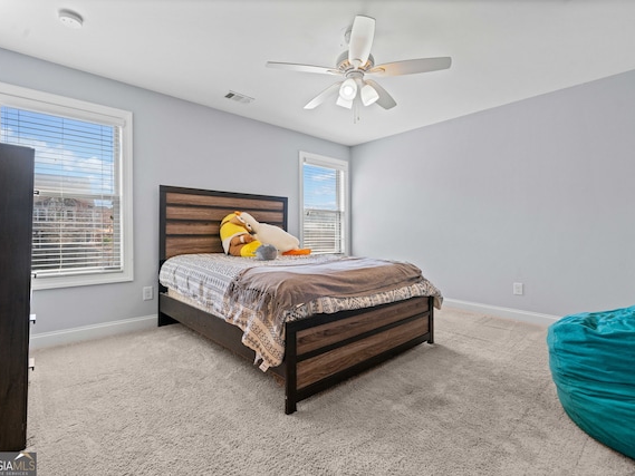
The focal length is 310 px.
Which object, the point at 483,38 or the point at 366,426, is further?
the point at 483,38

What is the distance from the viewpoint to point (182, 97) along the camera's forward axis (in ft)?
11.2

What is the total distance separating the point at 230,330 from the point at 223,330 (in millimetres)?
111

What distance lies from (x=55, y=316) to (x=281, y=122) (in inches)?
124

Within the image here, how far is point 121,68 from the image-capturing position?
2.81 m

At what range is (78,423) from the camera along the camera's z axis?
5.39 feet

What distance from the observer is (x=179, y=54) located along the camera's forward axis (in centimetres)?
257

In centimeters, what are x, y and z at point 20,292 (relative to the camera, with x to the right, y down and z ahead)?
(-125, 23, 135)

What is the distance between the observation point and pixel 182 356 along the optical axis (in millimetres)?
2527

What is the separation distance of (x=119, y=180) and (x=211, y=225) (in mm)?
988

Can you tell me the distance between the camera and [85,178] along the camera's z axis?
2912 mm

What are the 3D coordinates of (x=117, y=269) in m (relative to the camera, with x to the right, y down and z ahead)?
(-1.94, 0.30, 3.09)

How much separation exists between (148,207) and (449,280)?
3.65 metres

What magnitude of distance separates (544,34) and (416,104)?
1351 millimetres

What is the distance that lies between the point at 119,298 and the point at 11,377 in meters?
1.88

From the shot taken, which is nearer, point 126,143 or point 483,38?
point 483,38

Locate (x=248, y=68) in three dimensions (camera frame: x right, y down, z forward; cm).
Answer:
(-61, -150, 279)

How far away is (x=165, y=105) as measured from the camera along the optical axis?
335 centimetres

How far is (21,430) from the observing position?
1369 millimetres

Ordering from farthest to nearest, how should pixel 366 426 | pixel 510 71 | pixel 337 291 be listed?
pixel 510 71 > pixel 337 291 > pixel 366 426

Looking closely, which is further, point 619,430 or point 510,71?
point 510,71

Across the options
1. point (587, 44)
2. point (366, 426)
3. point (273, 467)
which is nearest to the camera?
point (273, 467)

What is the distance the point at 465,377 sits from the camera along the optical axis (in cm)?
211
